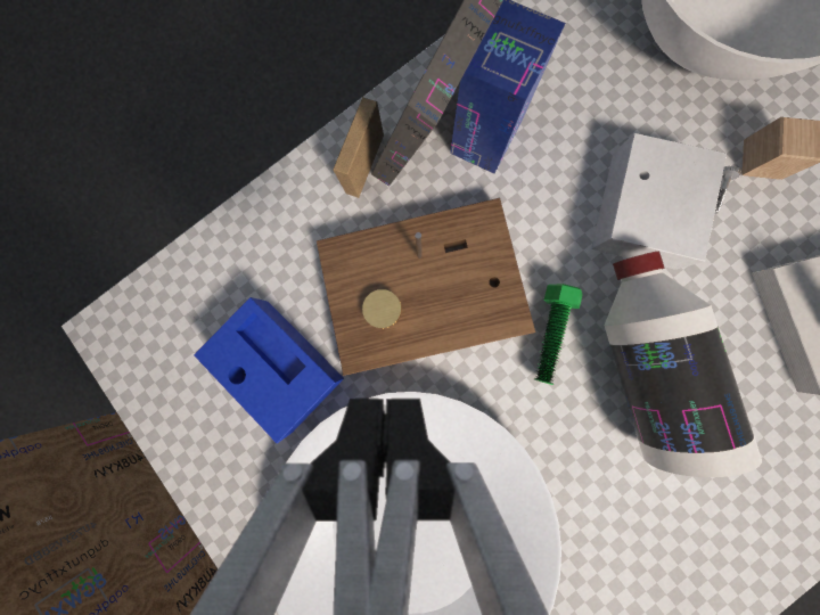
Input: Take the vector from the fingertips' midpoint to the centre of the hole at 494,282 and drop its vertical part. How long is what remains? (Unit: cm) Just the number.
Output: 9.9
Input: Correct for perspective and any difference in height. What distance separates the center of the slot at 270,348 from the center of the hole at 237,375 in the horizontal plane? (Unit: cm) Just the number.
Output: 3.3
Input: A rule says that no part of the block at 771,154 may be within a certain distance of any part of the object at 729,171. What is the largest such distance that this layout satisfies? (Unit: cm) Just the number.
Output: 0.9
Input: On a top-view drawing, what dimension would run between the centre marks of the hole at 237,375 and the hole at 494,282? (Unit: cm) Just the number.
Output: 21.4
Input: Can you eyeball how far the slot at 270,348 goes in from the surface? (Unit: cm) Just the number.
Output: 1.0
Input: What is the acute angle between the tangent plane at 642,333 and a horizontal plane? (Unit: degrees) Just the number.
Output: 49
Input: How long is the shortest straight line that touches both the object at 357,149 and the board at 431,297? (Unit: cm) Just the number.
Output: 3.5
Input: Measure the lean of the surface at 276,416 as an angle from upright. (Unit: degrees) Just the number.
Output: 90
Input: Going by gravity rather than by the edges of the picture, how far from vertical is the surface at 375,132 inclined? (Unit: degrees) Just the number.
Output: 0
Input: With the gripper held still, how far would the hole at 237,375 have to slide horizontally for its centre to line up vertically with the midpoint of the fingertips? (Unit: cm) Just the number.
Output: 13.2
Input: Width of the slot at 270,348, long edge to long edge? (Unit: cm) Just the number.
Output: 2.0
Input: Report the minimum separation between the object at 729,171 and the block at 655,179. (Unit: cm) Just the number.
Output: 1.3
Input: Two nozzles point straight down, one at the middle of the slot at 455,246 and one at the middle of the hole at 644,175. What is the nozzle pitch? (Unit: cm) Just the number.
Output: 15.4
